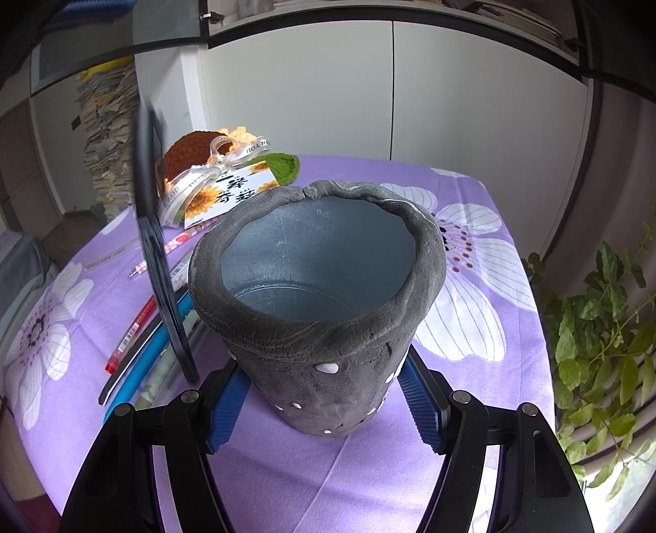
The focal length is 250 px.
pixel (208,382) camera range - 0.082 meters
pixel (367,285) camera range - 0.092 meters
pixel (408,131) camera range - 0.492 meters
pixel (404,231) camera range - 0.074 meters
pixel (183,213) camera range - 0.240 meters
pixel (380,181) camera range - 0.317 meters
